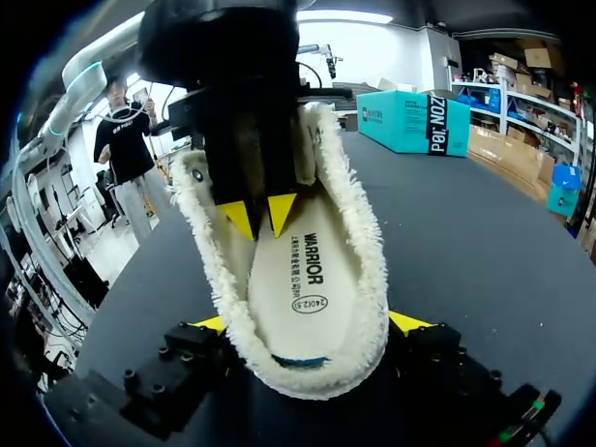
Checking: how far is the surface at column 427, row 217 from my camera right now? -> 18.3 centimetres
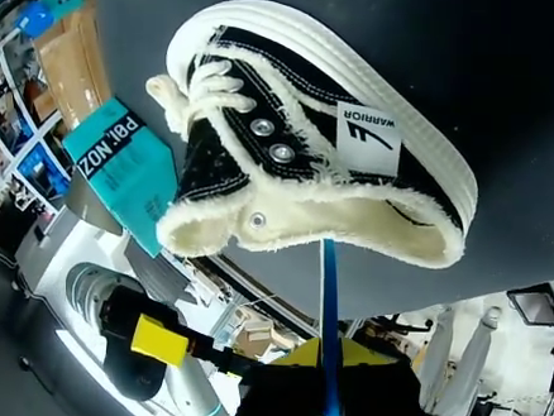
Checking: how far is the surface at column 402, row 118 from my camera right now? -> 13.0 centimetres
